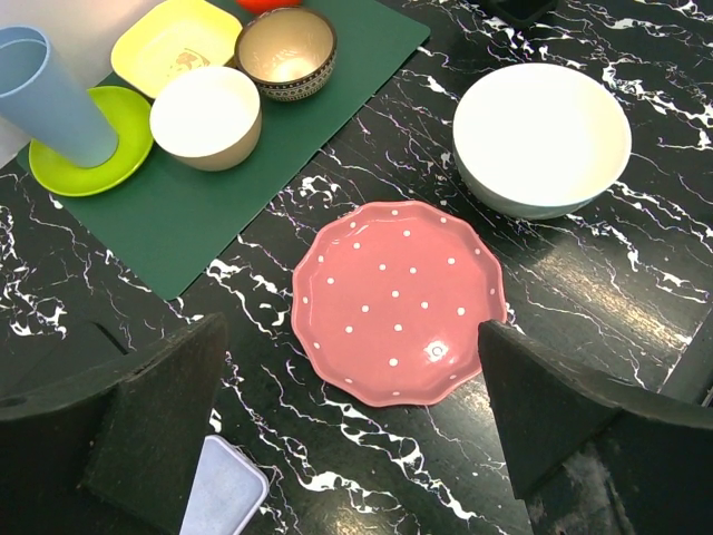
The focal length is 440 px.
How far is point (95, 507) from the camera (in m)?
0.075
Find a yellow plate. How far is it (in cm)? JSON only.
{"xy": [182, 36], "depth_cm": 55.1}
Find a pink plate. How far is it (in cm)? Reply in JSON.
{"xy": [397, 283], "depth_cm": 41.6}
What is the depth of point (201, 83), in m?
0.463
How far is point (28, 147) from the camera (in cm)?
52.4
